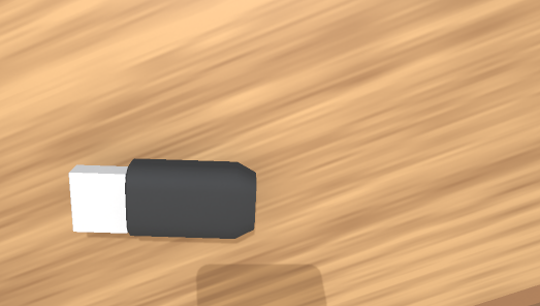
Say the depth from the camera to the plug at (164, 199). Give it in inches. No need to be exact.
About 5in.
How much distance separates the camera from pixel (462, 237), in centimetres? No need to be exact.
It's roughly 16cm from the lens.
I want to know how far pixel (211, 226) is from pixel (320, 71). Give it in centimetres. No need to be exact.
Roughly 6cm in a straight line.
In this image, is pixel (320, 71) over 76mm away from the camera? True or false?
true
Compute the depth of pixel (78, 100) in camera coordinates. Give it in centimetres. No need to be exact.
It's about 14cm away.
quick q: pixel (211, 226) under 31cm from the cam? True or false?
true
